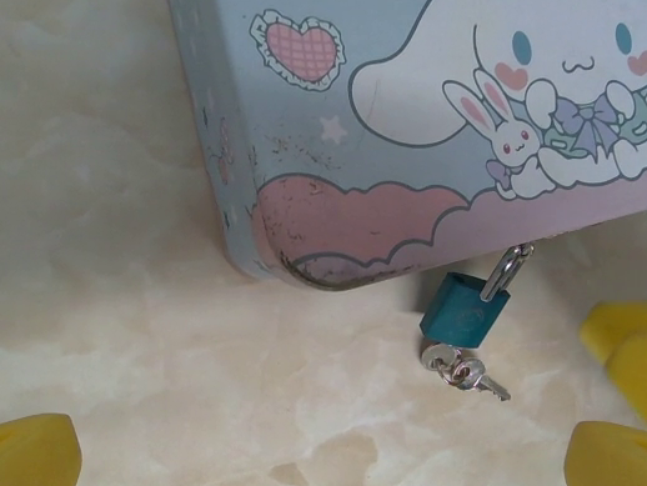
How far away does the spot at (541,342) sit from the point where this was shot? ~0.209 m
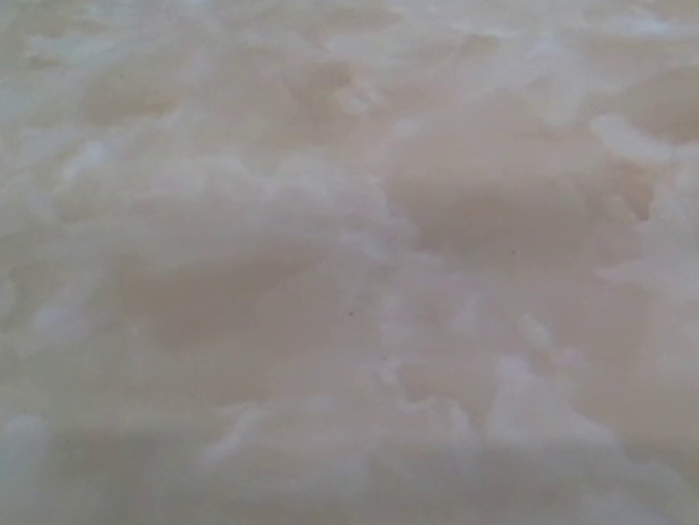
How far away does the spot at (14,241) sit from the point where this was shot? ~0.213 m
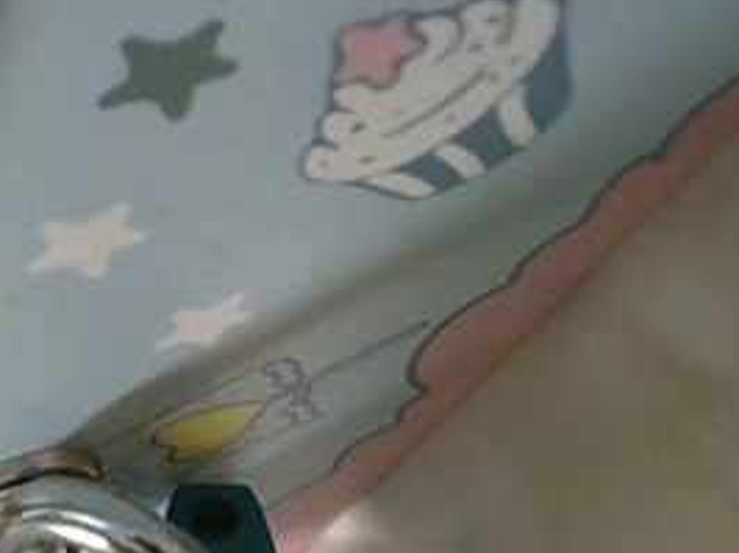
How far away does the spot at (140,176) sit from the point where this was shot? ~0.063 m
